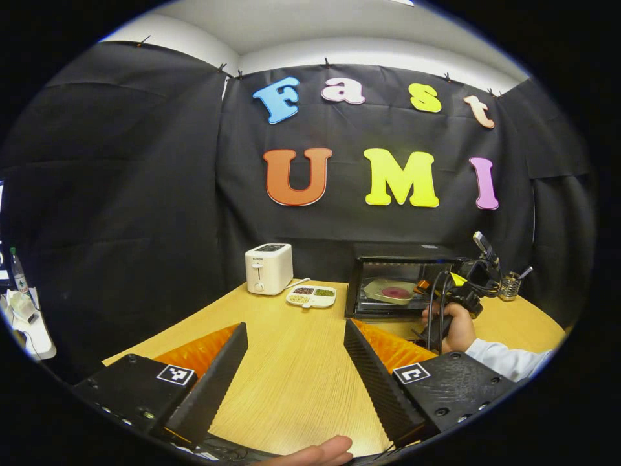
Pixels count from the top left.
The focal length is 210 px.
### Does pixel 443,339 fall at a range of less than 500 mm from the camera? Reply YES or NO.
YES

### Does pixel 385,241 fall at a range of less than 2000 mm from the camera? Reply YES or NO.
YES

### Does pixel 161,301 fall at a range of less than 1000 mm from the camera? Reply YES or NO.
YES

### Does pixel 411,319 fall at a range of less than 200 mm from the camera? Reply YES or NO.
NO

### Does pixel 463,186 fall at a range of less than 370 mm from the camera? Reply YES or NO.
NO

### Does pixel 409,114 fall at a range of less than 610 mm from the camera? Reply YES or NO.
NO

